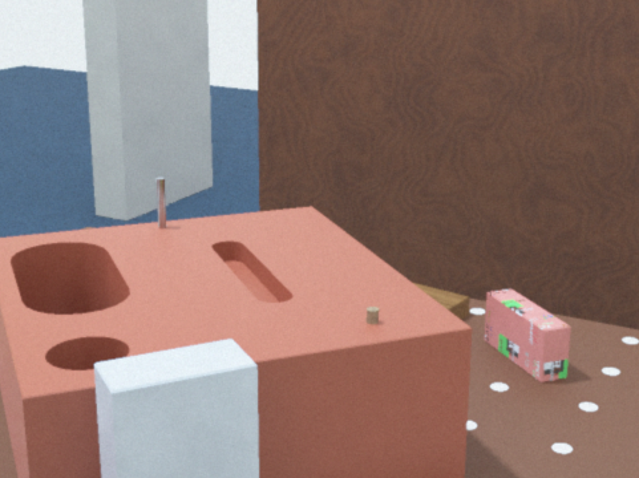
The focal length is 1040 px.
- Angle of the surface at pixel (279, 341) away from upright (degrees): 90°
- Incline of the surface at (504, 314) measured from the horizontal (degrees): 89°
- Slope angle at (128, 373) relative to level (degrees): 0°
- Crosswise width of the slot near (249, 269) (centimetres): 1.8cm
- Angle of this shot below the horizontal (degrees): 18°
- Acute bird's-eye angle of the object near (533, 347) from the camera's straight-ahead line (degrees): 21°
